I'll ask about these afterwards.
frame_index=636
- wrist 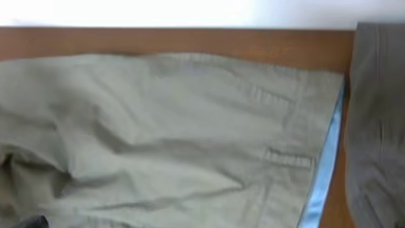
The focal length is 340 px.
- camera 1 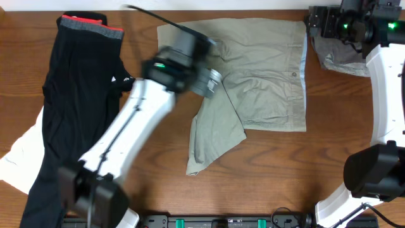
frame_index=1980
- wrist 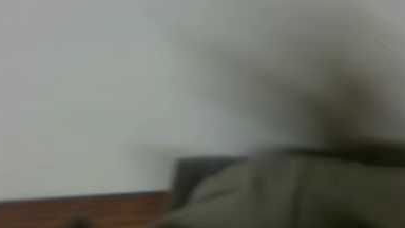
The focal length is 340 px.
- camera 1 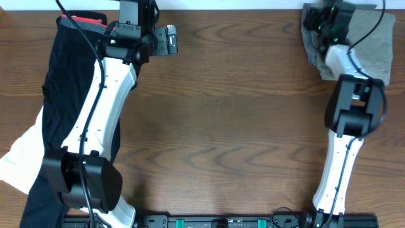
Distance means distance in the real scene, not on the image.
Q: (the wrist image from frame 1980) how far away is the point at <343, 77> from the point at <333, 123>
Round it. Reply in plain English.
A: Measured point to point, the point at <333, 123> and the point at <343, 77> are 3 centimeters apart.
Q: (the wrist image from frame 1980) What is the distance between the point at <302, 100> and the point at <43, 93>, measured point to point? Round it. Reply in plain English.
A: The actual distance between the point at <302, 100> and the point at <43, 93> is close to 11 centimeters.
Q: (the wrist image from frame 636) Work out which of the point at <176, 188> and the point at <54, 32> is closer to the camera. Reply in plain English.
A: The nearer to the camera, of the point at <176, 188> and the point at <54, 32>, is the point at <176, 188>.
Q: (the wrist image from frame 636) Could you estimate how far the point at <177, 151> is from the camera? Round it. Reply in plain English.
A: The distance from the camera to the point at <177, 151> is 40 centimeters.
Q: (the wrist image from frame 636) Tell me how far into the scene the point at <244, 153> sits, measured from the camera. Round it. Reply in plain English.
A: From the lens, the point at <244, 153> is about 38 centimeters away.
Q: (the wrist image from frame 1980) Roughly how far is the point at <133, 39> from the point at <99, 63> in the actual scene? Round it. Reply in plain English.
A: Measured in 3D, the distance from the point at <133, 39> to the point at <99, 63> is 2 centimeters.
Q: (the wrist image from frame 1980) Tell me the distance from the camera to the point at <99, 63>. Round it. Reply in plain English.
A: Seen from the camera, the point at <99, 63> lies at a depth of 13 centimeters.
